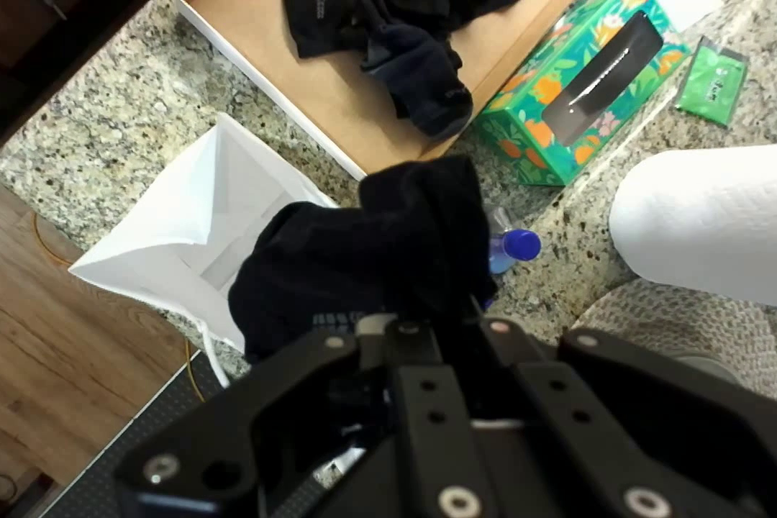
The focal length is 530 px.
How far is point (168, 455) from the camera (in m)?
0.087
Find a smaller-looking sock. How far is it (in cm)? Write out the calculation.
Location: (407, 62)
Endpoints: (393, 97), (448, 54)
Apparent size = √((448 − 393)² + (97 − 54)²) = 70 px
Actual size ≈ 7.6 cm
Depth = focal length × actual size ÷ apparent size = 530 × 7.6 ÷ 70 = 57.5 cm
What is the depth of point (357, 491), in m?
0.082
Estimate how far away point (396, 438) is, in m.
0.092
